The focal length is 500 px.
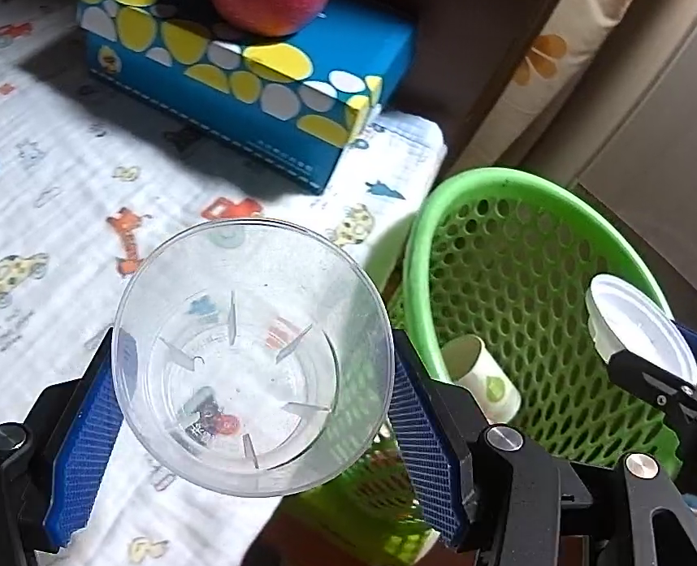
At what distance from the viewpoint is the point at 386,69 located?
31.4 centimetres

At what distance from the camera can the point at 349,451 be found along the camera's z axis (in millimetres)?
110

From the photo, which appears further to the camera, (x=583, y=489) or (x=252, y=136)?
(x=252, y=136)

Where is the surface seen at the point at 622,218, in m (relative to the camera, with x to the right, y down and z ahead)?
(0.411, -0.079, 0.661)

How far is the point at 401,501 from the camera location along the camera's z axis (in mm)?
362

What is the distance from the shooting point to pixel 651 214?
24.90 inches

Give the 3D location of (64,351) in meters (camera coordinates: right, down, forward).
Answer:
(-0.145, 0.040, 0.230)

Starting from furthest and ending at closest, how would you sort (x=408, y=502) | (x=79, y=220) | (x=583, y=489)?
(x=408, y=502), (x=79, y=220), (x=583, y=489)

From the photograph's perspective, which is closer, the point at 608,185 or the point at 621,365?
the point at 621,365

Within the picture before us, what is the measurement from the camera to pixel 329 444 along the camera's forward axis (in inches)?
4.50

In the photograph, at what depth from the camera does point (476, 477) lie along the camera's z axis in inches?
3.15

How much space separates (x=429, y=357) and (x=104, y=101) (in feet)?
0.963

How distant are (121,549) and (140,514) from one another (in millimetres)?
20

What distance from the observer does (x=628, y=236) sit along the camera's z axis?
2.213 ft

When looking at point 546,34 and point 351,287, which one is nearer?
point 351,287

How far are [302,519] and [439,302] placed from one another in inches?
10.02

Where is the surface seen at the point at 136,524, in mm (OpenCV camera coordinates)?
(-92, 117, 200)

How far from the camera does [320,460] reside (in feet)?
0.368

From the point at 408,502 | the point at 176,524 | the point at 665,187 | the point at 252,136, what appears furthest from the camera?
the point at 665,187

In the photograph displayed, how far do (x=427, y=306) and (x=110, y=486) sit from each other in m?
0.182

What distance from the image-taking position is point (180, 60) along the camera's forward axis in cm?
28.7

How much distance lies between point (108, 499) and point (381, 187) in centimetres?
27.8

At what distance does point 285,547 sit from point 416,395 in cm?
47.2
